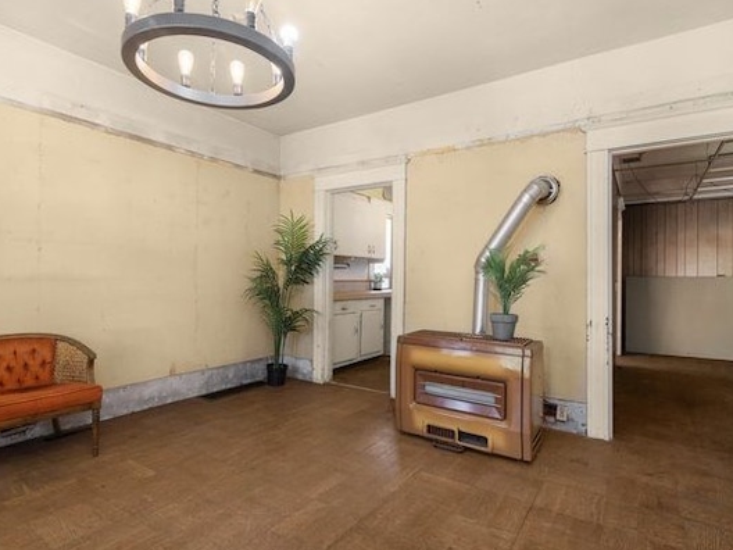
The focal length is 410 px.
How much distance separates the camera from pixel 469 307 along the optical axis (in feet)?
12.2

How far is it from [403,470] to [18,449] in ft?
8.69

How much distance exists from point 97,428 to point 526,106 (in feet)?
13.3

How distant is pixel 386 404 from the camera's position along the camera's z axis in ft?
12.8

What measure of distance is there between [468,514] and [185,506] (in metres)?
1.47

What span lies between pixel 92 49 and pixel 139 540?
3.38 m

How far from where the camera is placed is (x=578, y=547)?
184 cm

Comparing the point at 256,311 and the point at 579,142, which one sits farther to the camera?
the point at 256,311

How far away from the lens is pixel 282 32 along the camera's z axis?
6.84ft

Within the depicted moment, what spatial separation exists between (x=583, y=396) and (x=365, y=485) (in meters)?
1.88

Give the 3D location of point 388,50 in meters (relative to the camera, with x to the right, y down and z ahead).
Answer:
(0.16, -1.70, 3.13)

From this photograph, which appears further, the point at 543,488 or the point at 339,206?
the point at 339,206

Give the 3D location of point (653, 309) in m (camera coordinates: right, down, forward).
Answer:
(4.83, 0.57, 7.03)

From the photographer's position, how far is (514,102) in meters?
3.53

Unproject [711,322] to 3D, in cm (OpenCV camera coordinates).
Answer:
(546, 76, 661)

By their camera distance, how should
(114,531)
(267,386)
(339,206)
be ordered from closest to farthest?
(114,531)
(267,386)
(339,206)

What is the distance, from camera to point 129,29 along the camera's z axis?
5.42 feet

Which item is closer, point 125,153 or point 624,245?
point 125,153

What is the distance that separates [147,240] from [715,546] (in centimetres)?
429

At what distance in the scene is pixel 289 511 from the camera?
210cm

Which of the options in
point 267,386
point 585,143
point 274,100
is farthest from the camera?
point 267,386

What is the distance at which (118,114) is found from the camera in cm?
350

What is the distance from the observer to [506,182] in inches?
140
